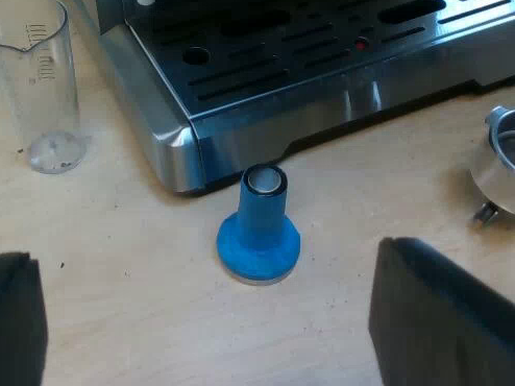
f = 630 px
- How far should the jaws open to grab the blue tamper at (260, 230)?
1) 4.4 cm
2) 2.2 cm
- 1)
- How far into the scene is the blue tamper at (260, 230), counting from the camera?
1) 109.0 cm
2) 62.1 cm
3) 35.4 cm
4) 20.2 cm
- 3)
